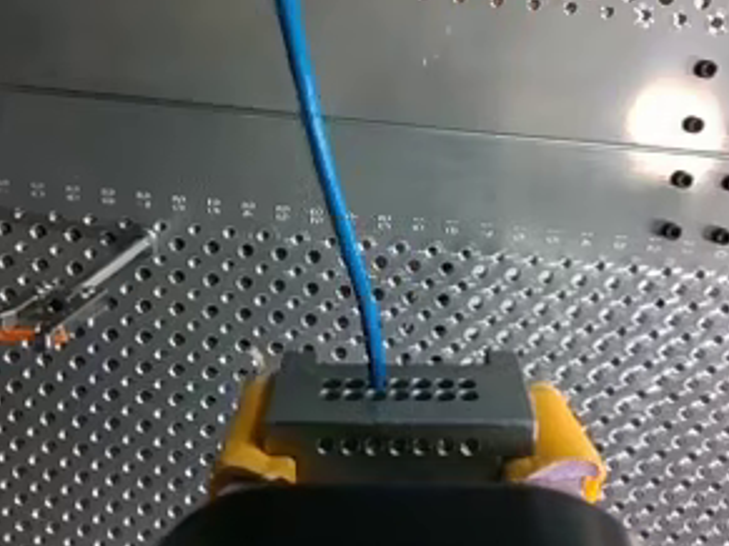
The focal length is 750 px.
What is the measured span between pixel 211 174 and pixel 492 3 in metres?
0.181

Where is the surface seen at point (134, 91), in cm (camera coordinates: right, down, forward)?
(-12.7, -10.0, 42.6)

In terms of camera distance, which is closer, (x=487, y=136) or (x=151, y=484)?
(x=487, y=136)

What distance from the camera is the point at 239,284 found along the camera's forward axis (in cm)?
45.7

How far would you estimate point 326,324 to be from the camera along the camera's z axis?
0.461 m

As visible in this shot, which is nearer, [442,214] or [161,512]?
[442,214]

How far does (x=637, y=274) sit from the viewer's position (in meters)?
0.447

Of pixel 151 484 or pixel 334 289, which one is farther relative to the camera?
pixel 151 484

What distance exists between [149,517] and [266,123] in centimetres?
27.0

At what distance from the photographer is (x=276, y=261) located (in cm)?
45.0

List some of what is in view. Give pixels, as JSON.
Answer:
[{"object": "grey connector", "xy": [399, 401]}, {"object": "blue cable", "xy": [321, 164]}]

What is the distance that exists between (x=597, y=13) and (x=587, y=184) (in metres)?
0.092

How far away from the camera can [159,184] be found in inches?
17.32

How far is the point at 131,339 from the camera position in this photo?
1.530 feet

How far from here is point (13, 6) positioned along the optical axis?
416mm

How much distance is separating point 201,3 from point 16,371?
0.819 ft

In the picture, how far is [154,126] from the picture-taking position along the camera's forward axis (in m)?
0.431

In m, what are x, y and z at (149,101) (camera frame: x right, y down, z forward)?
(-0.120, -0.096, 0.430)
